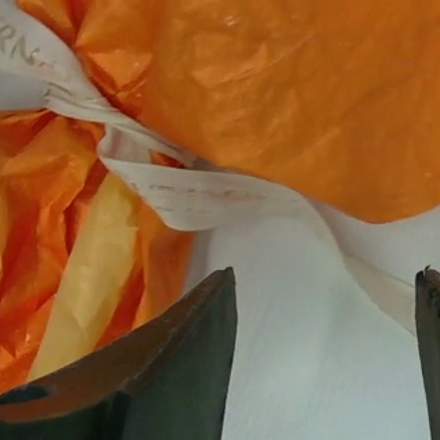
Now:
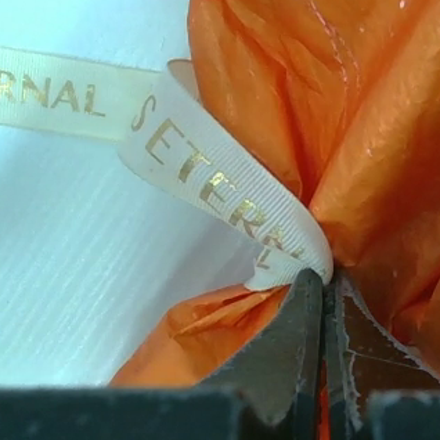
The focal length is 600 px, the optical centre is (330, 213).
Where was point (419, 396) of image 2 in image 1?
on the gripper
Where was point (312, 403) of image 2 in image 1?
on the gripper
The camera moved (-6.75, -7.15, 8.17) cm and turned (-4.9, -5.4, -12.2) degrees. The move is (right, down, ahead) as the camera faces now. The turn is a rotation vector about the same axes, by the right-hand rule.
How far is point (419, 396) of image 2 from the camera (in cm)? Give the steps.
Match in image 1: it moves with the camera, so can't triangulate
Depth ~ 3.4 cm
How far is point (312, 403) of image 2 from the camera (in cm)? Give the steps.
Match in image 1: it moves with the camera, so can't triangulate
Depth ~ 7.5 cm
